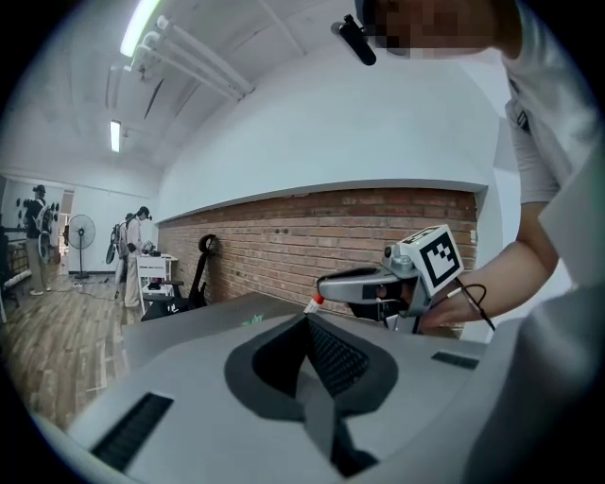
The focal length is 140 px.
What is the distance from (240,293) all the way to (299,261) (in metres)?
0.64

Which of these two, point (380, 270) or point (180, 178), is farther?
point (180, 178)

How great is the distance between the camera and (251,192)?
894 mm

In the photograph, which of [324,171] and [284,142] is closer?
[324,171]

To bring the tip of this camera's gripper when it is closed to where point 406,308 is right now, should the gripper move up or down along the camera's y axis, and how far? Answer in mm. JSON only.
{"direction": "down", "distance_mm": 43}

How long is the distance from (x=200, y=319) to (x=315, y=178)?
0.89 metres

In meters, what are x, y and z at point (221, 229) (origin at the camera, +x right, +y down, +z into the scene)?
(-0.801, -0.120, 1.271)

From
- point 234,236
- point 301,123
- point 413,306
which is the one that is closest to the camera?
point 413,306

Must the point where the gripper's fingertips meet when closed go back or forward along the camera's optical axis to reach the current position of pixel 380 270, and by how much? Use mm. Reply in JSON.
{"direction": "forward", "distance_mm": 94}

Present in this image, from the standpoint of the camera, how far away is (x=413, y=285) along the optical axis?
0.15 m

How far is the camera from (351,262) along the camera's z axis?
73.3cm

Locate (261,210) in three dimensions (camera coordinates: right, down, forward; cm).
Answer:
(-32.2, -23.6, 103.6)

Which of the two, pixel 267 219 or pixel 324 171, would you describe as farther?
pixel 267 219

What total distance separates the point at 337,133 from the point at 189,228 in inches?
82.53

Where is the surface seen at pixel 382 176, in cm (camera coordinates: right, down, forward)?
(33.9, -28.4, 54.3)

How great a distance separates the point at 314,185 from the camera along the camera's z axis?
0.70 m

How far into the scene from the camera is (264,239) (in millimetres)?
1007

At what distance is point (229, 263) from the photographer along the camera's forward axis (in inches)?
46.71

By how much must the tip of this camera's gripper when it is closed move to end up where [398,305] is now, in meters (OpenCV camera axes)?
(0.128, 0.040, 0.065)

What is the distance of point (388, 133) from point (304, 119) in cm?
52.3

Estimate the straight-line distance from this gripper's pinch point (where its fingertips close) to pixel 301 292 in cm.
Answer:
79.2

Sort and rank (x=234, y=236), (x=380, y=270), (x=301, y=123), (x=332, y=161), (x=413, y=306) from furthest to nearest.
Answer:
(x=234, y=236), (x=301, y=123), (x=332, y=161), (x=380, y=270), (x=413, y=306)

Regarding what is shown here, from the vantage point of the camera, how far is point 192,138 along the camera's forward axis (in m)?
1.81

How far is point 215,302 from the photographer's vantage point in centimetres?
130.2

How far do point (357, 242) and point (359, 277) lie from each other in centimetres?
57.0

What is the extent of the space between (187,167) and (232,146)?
125.7cm

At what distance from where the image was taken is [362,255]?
0.71 m
